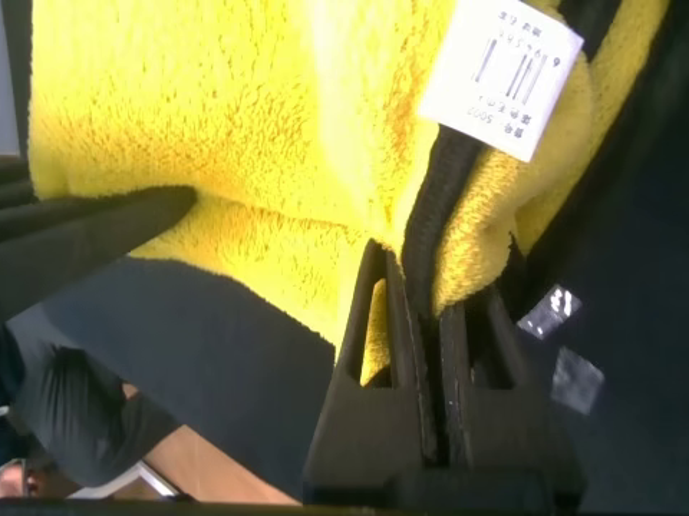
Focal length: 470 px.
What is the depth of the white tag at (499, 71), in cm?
8.1
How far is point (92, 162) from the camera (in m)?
0.12
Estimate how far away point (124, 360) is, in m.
0.44
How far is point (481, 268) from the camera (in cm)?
8.8
